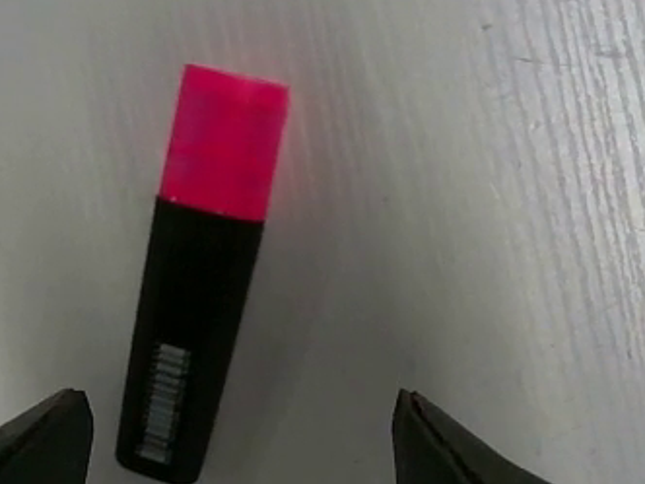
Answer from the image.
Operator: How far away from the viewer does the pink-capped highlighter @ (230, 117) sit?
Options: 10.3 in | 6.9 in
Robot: 6.9 in
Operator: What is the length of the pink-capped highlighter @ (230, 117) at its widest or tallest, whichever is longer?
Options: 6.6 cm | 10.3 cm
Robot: 10.3 cm
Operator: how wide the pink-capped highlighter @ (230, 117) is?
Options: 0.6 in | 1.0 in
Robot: 1.0 in
